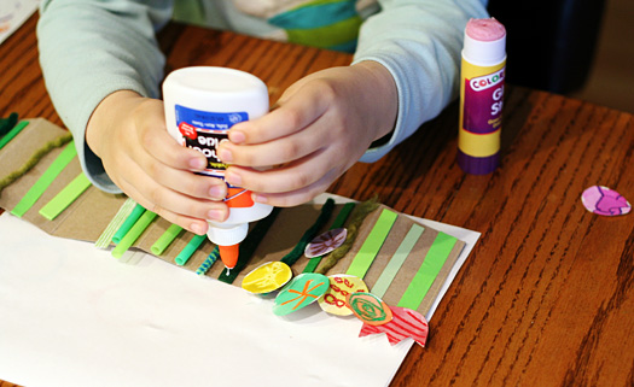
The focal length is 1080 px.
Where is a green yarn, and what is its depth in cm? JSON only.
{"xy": [352, 234], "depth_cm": 79.7}
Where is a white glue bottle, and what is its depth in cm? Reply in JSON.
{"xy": [209, 127], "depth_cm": 68.3}
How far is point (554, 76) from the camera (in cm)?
104.5
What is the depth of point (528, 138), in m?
0.875
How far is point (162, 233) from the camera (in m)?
0.812
